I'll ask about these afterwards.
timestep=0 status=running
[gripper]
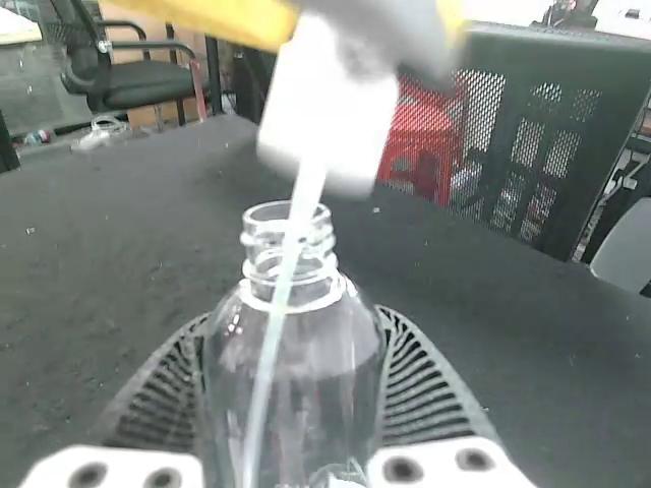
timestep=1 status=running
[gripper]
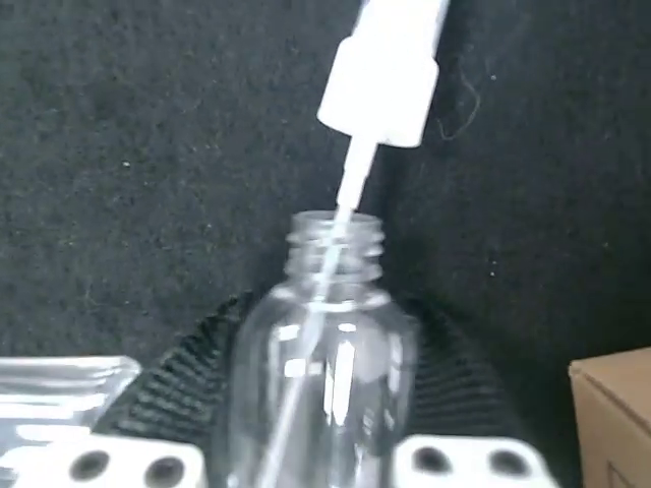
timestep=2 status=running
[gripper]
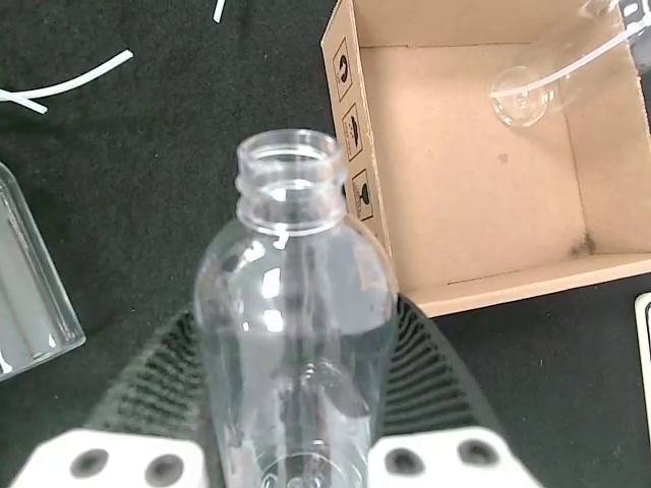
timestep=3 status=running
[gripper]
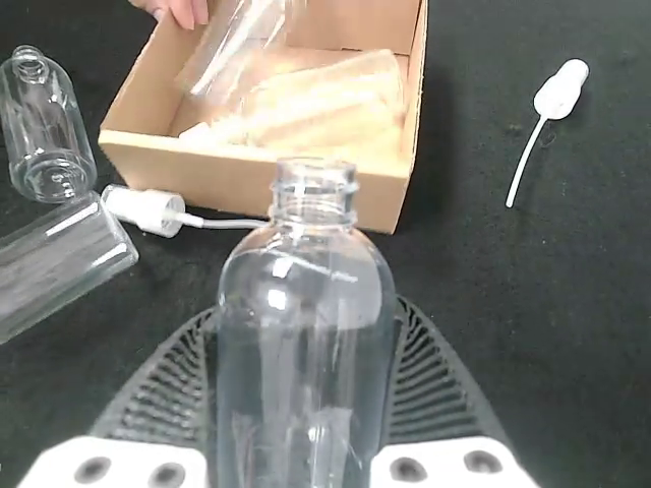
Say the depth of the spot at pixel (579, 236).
Its depth is about 249 mm.

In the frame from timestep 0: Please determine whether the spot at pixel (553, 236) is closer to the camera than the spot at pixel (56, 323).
No

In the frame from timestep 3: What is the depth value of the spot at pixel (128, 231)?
Close to 253 mm.

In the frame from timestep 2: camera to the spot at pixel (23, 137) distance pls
That's 214 mm.

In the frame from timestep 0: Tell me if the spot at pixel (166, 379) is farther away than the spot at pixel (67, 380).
No

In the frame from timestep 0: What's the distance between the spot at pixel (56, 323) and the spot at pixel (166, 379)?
Somewhere around 288 mm.

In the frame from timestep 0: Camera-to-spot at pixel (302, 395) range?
Roughly 100 mm.

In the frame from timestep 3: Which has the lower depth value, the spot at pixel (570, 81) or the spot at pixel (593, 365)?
The spot at pixel (593, 365) is nearer the lens.

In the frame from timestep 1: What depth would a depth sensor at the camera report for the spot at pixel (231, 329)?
Roughly 113 mm from the viewpoint.

